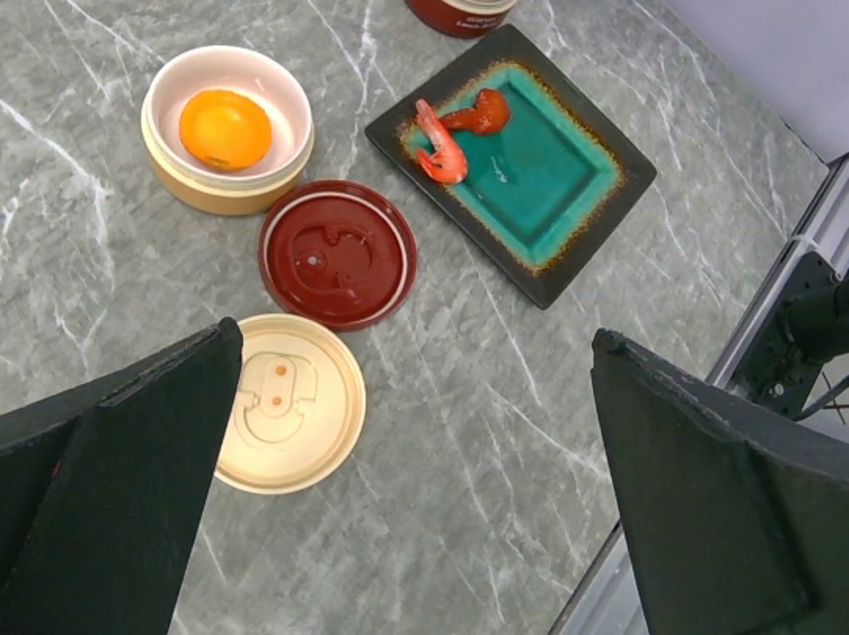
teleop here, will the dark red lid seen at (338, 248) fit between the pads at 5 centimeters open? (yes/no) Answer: no
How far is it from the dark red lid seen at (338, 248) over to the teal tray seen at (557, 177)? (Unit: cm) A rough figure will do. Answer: 22 centimeters
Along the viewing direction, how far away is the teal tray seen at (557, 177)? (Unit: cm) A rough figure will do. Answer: 56 centimeters
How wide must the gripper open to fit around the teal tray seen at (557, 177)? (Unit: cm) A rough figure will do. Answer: 21 centimeters
